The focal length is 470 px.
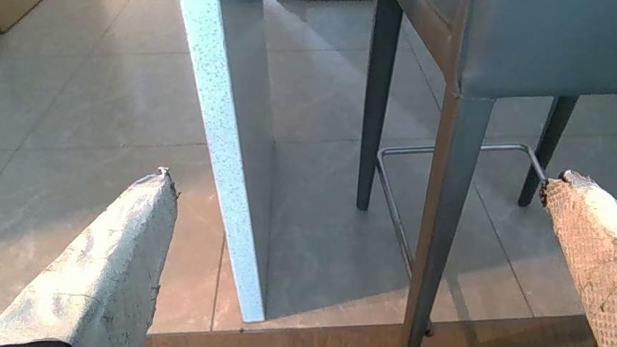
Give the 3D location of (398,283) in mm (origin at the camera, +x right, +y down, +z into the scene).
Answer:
(186, 227, 939)

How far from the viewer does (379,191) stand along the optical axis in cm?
117.0

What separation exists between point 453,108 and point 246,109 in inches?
13.30

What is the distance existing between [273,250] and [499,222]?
534 millimetres

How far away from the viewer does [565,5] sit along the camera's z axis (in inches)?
15.28

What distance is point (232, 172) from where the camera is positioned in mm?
646

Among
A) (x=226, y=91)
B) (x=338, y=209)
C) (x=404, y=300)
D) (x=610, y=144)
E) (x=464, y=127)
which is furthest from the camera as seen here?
(x=610, y=144)

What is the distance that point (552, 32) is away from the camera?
1.325 ft

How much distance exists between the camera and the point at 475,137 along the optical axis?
484mm

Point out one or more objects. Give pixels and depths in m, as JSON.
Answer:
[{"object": "side panel", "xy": [219, 126], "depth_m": 0.600}]

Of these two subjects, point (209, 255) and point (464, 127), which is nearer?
point (464, 127)

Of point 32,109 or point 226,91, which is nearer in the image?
point 226,91

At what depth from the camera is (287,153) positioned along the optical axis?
4.282 ft

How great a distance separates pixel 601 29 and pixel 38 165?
51.48 inches

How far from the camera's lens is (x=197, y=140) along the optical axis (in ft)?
4.467

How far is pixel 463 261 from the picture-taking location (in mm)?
981

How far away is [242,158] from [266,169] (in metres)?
0.388

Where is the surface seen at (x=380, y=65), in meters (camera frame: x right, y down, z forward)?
(0.131, -0.195, 0.858)
